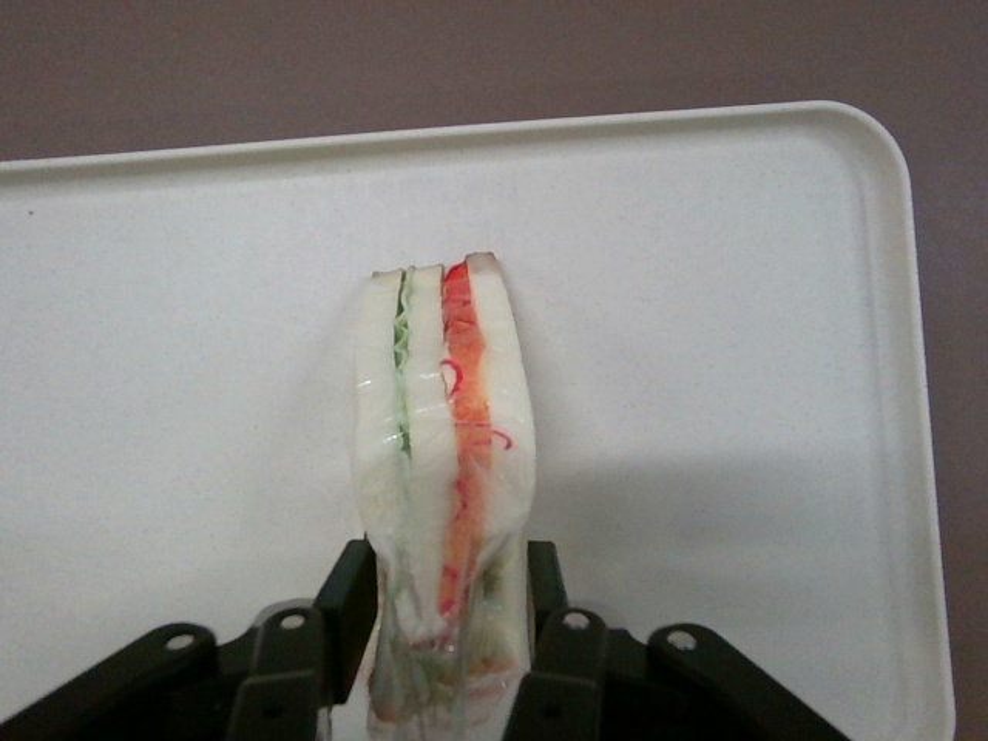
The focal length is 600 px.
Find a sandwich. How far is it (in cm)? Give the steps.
Position in the image: (443, 419)
Edges: (355, 497), (533, 497)
Apparent size = 533 - 355 = 178 px
True size ≈ 4.3 cm
Depth = focal length × true size / apparent size = 600 × 4.3 / 178 = 14.5 cm
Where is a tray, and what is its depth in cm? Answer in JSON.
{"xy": [741, 309], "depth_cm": 22.9}
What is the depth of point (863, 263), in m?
0.231
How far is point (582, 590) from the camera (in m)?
0.227
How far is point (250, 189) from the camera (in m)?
0.221
